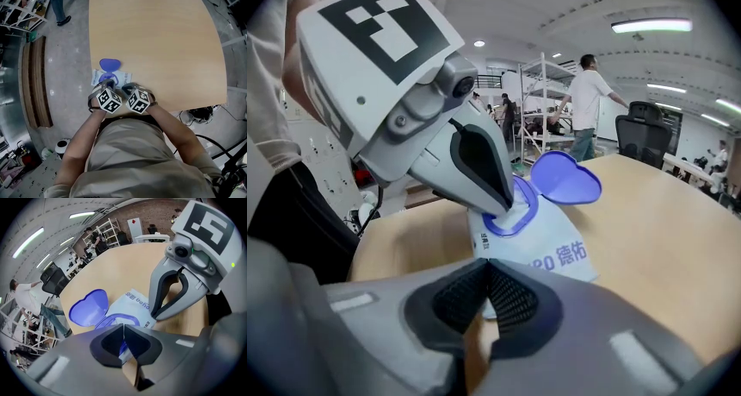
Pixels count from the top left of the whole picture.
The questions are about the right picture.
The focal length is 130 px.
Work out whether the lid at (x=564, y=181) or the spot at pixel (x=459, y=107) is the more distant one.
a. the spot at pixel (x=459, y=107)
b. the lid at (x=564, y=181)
b
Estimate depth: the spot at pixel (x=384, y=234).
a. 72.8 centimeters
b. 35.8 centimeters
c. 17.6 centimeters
c
